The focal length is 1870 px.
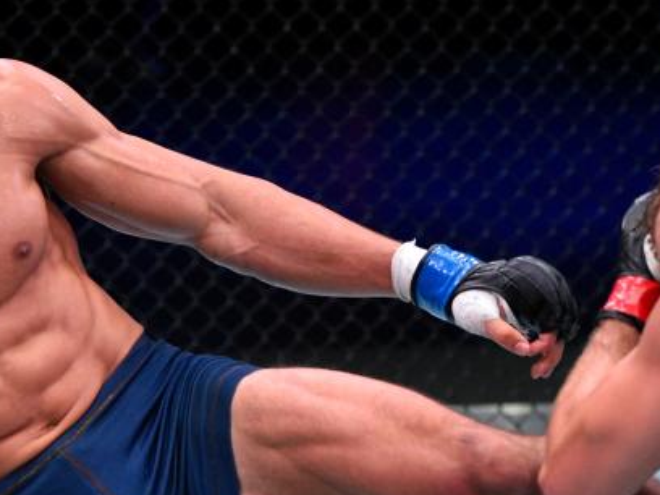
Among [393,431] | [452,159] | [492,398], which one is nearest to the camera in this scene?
[393,431]

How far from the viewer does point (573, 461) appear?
74.7 inches

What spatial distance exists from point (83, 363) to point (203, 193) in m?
0.30

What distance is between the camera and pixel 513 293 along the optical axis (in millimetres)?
2421

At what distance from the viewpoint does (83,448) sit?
99.5 inches

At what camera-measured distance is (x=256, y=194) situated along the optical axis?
2.70 m

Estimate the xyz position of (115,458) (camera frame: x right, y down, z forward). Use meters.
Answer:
(-0.29, 0.29, 2.52)

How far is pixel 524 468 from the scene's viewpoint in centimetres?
232

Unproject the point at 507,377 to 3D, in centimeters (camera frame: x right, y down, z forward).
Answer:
(55, 41, 583)

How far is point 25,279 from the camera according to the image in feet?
8.42

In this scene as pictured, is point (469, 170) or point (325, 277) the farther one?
point (469, 170)

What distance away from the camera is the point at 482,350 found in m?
6.07

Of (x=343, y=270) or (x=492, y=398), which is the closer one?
(x=343, y=270)

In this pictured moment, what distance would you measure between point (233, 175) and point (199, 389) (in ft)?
1.11

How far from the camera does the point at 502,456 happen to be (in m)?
2.34

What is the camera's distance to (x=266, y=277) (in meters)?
2.69

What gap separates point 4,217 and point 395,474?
0.64 metres

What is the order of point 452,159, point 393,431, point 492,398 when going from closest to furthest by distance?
point 393,431, point 492,398, point 452,159

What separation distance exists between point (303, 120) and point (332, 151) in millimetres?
158

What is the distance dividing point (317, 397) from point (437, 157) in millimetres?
4311

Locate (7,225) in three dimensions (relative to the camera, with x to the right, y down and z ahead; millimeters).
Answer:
(-437, -30, 2526)

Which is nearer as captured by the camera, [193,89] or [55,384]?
[55,384]

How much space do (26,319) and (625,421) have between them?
1018 millimetres
